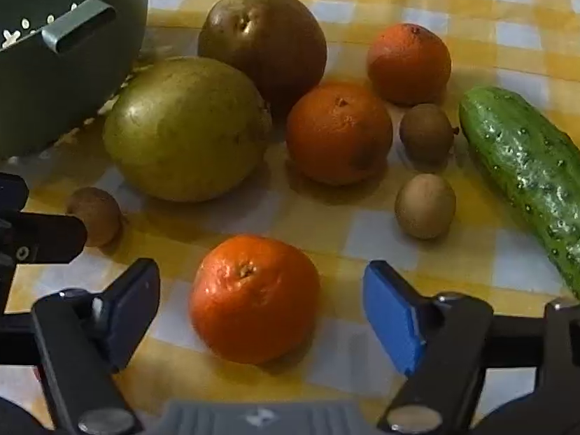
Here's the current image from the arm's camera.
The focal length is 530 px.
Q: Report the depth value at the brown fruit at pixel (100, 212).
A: Approx. 215 millimetres.
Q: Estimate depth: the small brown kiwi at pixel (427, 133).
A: Approx. 226 millimetres.
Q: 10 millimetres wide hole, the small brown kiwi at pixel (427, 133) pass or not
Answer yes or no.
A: No.
